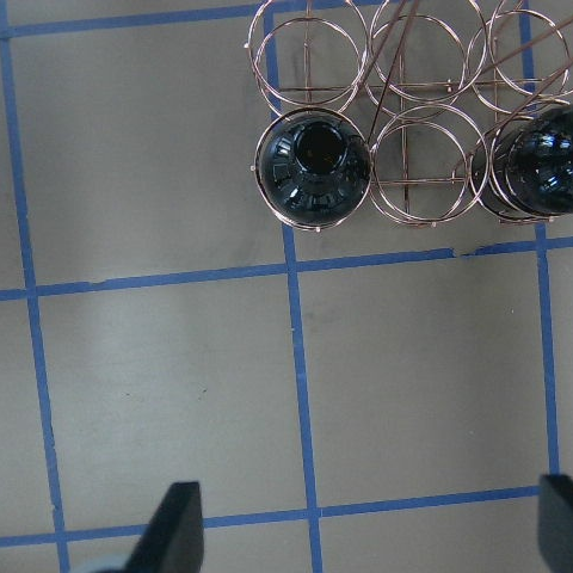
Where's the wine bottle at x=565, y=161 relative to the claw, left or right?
right
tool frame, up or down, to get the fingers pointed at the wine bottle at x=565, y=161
up
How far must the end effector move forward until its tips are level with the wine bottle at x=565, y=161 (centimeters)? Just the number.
19.5
